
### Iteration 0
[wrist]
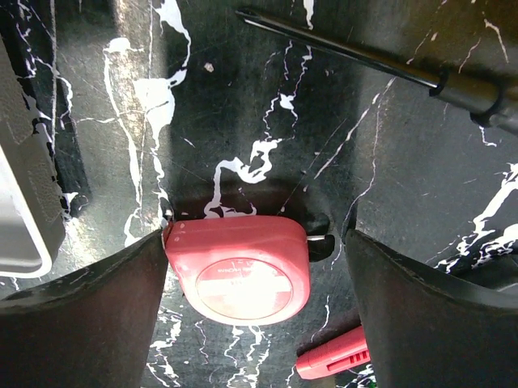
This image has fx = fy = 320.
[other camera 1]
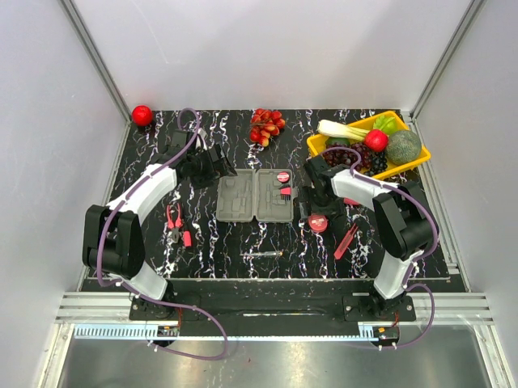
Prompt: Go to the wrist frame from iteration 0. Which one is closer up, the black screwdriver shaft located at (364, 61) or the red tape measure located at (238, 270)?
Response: The black screwdriver shaft is closest.


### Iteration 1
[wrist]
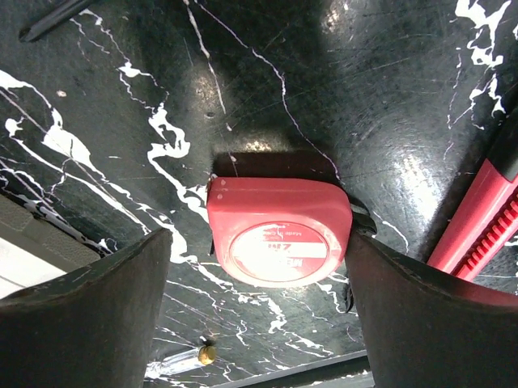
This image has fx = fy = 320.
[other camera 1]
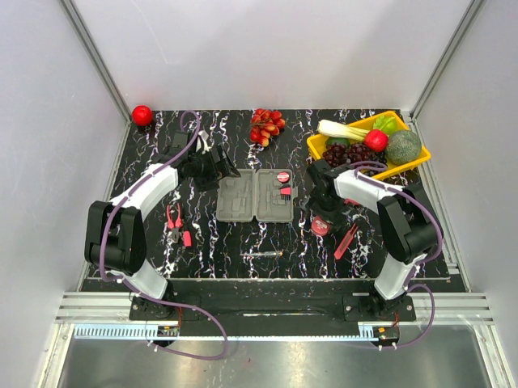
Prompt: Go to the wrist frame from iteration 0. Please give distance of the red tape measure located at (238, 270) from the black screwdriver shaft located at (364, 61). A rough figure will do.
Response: Somewhere around 9 centimetres.

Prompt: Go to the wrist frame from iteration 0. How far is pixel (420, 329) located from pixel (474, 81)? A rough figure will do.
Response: approx 8 centimetres

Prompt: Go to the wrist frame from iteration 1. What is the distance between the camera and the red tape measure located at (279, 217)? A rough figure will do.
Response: Around 12 centimetres.

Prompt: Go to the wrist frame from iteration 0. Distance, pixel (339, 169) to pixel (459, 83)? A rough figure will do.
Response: I'd say 5 centimetres.

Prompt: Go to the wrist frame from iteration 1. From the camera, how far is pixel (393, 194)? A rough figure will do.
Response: The depth is 14 centimetres.

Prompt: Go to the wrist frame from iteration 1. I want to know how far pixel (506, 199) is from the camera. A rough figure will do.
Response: 12 centimetres, roughly.

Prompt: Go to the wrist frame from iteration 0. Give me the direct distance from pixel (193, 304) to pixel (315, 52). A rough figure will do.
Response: 12 centimetres or so.

